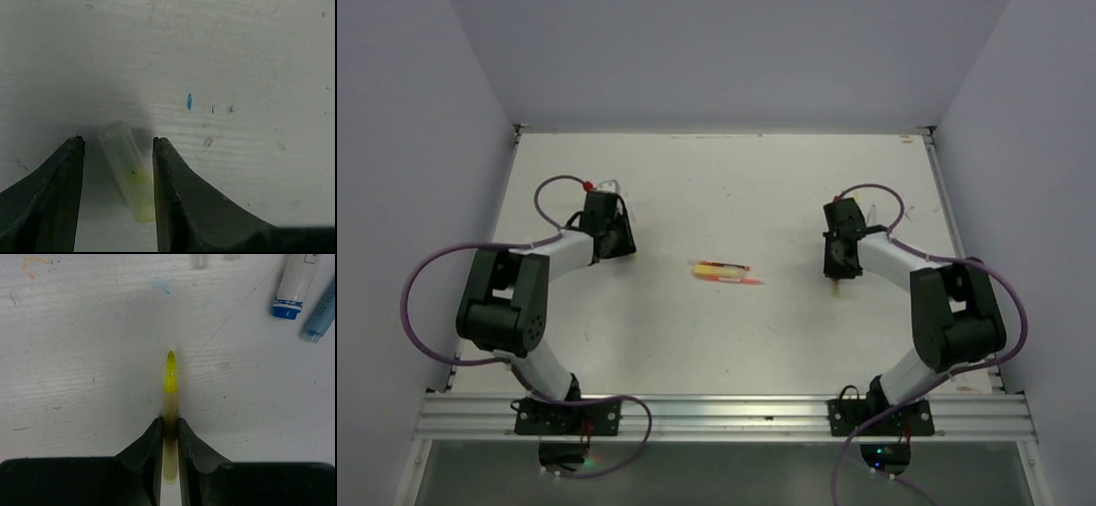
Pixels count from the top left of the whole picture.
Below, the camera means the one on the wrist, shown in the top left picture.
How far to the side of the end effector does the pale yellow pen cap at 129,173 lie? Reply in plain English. That's 0.2 centimetres right.
